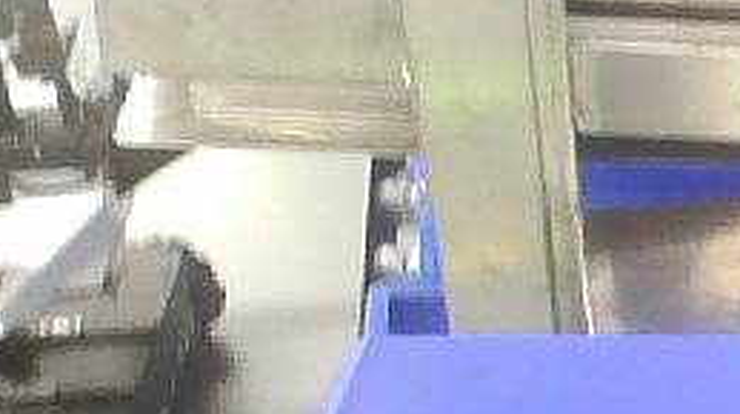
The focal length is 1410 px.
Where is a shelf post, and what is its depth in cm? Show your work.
Position in the image: (475, 72)
Edge pixels: (410, 65), (569, 50)
Apparent size = sqrt((569 - 410)^2 + (65 - 50)^2) = 160 px
Actual size: about 6.3 cm
Distance = focal length * actual size / apparent size = 1410 * 6.3 / 160 = 55.5 cm
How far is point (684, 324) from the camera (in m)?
0.526
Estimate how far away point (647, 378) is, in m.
0.125
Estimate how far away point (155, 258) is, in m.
1.708
